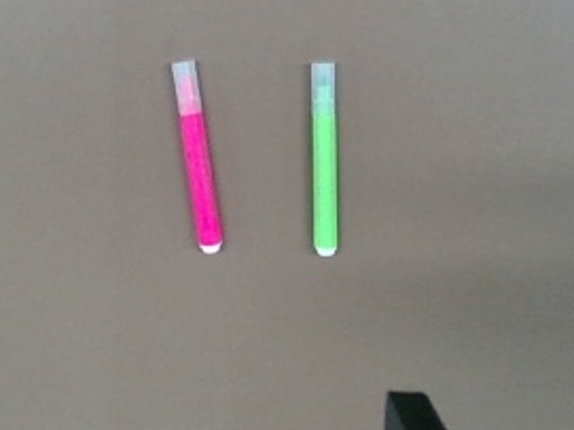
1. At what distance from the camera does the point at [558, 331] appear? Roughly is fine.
Its depth is about 24 in.
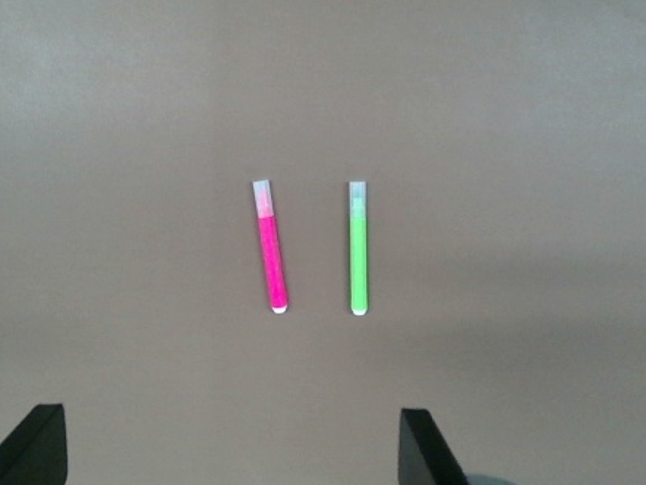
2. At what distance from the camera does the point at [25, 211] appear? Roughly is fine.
Its depth is about 21 in.
